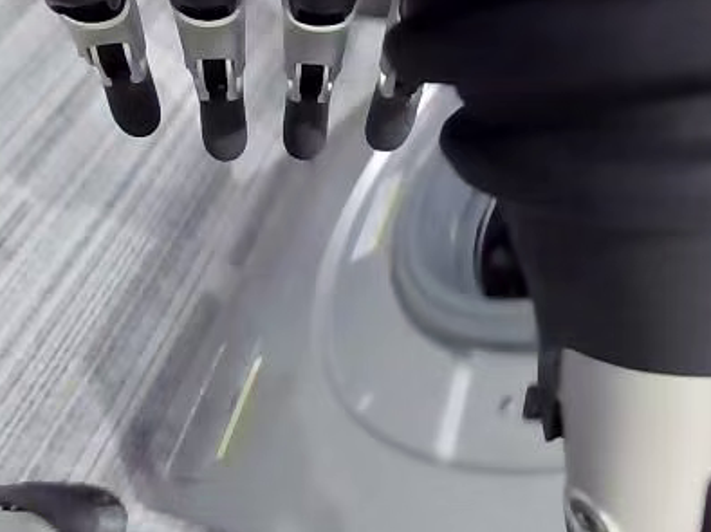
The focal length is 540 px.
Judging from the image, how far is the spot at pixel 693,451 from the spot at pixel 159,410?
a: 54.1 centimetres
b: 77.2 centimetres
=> a
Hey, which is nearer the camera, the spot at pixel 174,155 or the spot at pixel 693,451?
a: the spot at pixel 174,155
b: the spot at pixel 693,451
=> b
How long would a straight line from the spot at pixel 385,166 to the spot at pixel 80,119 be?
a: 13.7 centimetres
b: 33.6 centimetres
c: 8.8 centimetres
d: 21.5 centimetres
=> b
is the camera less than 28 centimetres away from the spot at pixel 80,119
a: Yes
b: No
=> b
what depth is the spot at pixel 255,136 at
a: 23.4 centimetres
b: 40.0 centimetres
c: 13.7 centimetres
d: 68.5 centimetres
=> d
